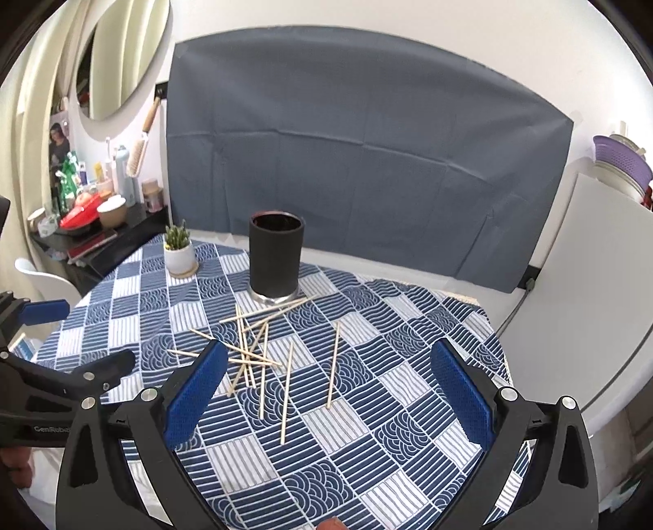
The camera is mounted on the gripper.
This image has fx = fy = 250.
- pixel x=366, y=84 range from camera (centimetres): 44.9
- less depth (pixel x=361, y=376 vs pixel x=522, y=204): pixel x=361, y=376
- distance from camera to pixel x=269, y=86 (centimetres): 47.5
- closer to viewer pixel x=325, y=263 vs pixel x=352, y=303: pixel x=352, y=303
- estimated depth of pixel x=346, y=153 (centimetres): 54.7
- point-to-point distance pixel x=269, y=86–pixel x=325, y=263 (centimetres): 50.9
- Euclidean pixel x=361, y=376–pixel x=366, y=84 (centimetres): 60.5
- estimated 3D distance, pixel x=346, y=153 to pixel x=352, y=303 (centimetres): 35.0
